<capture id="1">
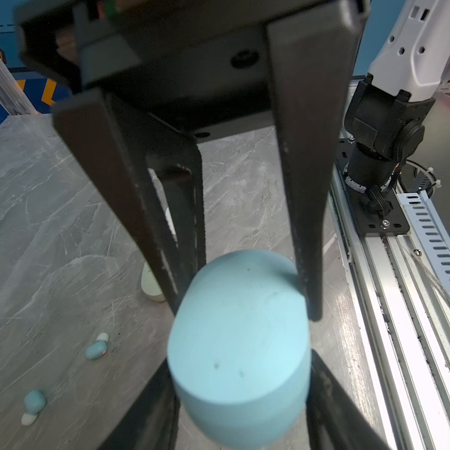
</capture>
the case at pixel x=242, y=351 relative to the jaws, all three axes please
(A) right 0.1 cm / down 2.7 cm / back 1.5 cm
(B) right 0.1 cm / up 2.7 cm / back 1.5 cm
B
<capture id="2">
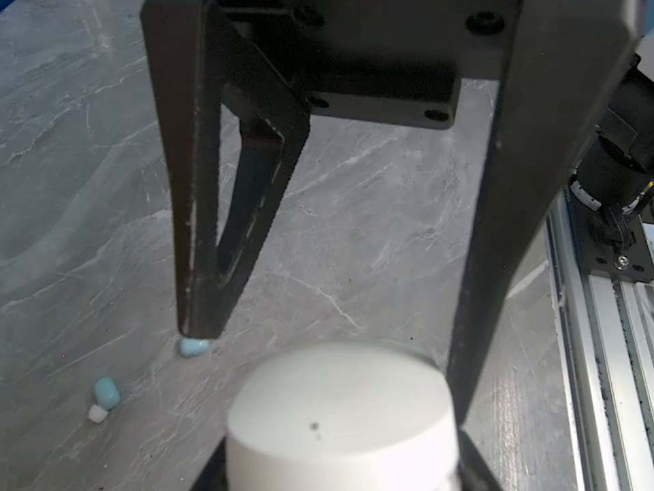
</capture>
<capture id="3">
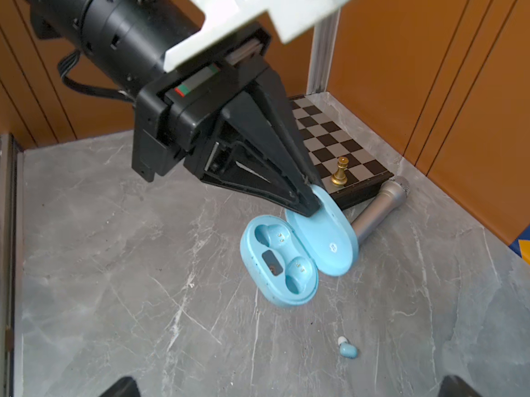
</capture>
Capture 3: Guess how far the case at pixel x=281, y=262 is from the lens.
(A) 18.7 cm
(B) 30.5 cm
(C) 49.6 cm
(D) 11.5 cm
A
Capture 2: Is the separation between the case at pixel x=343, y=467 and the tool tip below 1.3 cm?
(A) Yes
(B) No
B
